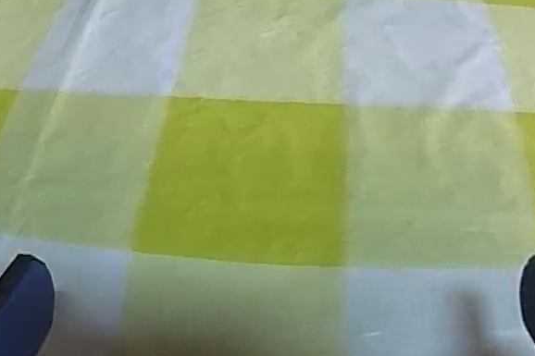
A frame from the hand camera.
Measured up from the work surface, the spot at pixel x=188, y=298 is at 0mm.
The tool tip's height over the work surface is 16mm.
